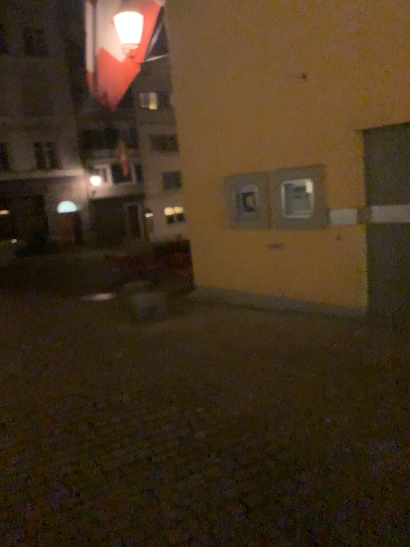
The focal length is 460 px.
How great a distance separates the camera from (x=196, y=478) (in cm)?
252

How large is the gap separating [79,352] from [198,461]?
2.67 m

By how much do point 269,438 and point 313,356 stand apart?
4.99ft

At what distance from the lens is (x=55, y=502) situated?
2420 mm

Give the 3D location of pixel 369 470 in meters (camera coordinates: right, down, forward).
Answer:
(0.89, 1.08, 2.47)

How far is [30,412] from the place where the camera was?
3.60m

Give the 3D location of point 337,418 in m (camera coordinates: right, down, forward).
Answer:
(0.88, 1.00, 3.06)

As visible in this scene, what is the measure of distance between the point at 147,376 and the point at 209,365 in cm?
58

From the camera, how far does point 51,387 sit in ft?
13.4

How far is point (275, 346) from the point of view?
4.67 meters

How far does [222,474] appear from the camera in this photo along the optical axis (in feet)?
8.33

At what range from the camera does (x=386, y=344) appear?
4289 mm

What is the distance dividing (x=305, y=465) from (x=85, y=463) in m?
1.29

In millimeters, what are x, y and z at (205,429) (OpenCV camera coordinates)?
(6, 1073, 3059)

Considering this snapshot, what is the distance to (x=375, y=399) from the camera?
3.28 metres

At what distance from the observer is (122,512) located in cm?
229
